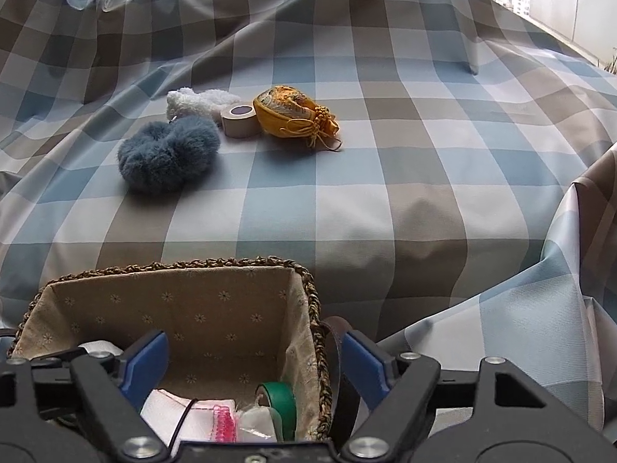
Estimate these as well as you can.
[request] For someone standing across from the camera and looking straight back at it, is the green tape roll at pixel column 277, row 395 to the right or left of the white plush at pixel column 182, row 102?
[reply] left
[request] To tow the embroidered orange drawstring pouch farther from the white plush, which way should the robot drag it, right or left?
[reply] right
[request] To push the cloth at pixel column 485, row 208 out of the shot without it ever being centred, should the camera turn right or left?
[reply] left
[request] Which way should the cloth at pixel column 485, row 208 slide to reach the farther side edge of the photo, right or left?
[reply] left
